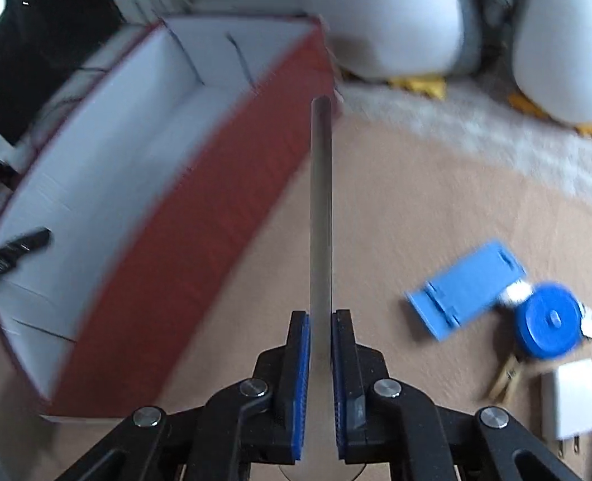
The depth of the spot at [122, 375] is 18.0 cm.
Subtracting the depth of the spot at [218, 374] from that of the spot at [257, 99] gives -3.5 cm.
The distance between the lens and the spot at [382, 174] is 26.4 cm.
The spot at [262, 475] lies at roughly 19.1 cm from the camera.
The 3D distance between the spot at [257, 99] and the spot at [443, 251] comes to 16.1 cm.
